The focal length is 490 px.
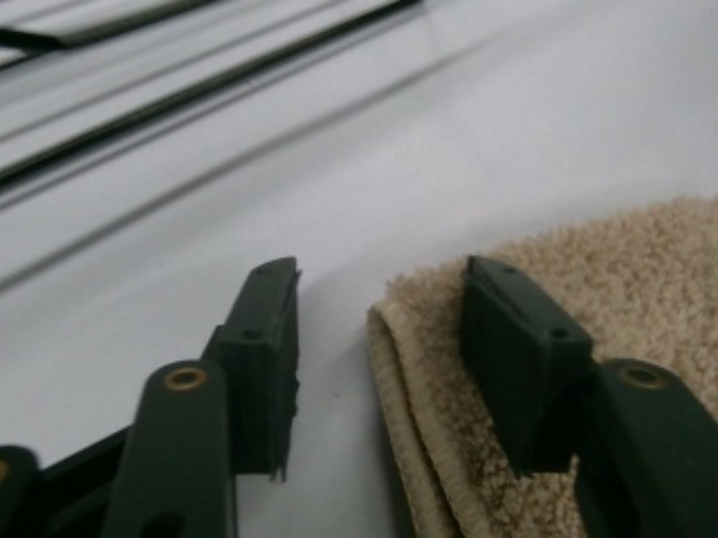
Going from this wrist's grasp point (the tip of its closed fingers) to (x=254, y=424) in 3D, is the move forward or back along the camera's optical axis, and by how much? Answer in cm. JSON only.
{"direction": "back", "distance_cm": 4.1}

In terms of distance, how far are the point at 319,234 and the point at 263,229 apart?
15mm

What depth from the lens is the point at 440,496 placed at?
0.299ft

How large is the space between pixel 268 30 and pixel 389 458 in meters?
0.13

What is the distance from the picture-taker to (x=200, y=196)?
12.7 cm

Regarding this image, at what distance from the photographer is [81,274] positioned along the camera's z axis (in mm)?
113

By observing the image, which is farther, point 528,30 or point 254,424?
point 528,30

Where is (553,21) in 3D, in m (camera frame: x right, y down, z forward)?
(0.072, -0.092, 0.184)

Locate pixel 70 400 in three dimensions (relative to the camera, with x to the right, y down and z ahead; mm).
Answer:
(-63, 29, 102)

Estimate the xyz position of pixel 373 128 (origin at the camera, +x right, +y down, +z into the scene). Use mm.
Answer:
(4, -42, 148)

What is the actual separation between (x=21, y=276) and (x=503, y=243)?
124 mm

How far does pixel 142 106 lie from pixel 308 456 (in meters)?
0.10

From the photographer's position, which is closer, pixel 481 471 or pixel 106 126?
pixel 481 471

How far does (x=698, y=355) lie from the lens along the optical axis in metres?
0.10

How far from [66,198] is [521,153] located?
13.2 cm

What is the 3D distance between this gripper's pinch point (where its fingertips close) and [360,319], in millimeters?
11

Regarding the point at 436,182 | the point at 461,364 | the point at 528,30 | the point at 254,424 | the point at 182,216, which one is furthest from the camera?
the point at 528,30

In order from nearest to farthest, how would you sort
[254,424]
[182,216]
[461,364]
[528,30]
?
1. [254,424]
2. [461,364]
3. [182,216]
4. [528,30]

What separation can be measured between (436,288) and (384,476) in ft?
0.15

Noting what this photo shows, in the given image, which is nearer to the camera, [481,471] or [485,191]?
[481,471]

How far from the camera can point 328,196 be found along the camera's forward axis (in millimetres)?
135

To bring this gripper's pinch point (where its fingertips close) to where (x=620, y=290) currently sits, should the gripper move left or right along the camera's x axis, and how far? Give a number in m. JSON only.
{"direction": "right", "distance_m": 0.054}

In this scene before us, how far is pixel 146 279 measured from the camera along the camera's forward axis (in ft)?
0.38

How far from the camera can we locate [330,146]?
0.14m

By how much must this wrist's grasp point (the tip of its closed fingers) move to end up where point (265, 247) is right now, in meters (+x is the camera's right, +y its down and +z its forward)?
(-0.027, -0.013, 0.012)

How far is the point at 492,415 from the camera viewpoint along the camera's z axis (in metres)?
0.08

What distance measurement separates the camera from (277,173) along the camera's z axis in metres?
0.14
